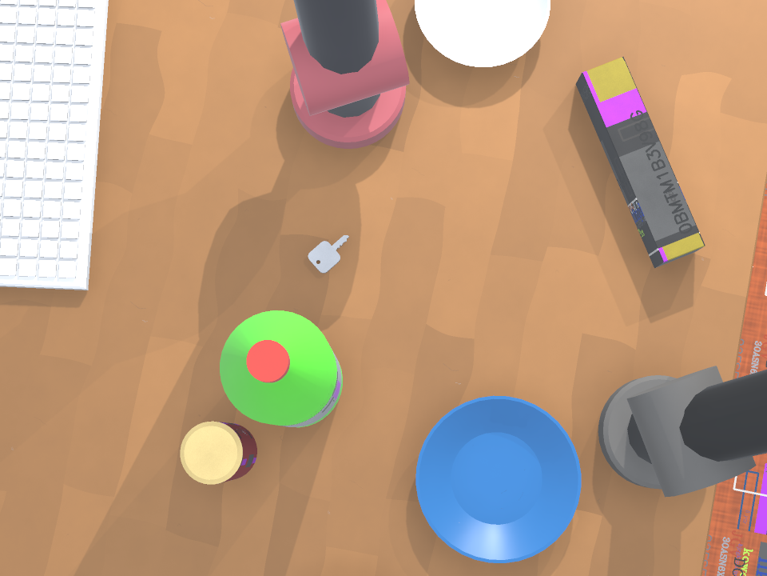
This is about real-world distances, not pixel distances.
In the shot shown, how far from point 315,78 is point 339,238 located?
196 millimetres

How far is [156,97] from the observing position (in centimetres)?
123.9

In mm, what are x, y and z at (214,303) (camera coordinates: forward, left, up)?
(1215, 162, -15)

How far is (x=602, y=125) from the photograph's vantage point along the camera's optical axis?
1.204 metres

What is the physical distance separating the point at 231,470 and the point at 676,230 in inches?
18.43

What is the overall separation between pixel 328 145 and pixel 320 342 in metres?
0.316

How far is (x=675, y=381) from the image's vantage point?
1.046 metres

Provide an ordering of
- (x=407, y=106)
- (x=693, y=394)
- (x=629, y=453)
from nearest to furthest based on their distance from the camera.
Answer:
(x=693, y=394), (x=629, y=453), (x=407, y=106)

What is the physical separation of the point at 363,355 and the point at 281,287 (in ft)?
0.337

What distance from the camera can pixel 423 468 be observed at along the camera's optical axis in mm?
1176

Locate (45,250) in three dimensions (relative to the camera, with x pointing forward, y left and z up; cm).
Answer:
(120.4, 32.2, 3.5)

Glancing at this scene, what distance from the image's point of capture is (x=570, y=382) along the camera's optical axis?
1206 mm

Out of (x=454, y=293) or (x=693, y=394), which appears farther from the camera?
(x=454, y=293)

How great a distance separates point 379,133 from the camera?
3.953 feet

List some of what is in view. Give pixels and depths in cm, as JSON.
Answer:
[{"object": "bottle", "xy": [280, 370], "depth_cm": 89.6}, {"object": "plate", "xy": [498, 479], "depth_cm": 119.1}]

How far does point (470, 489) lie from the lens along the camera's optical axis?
1.190 m

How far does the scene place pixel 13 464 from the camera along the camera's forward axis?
119.6 cm
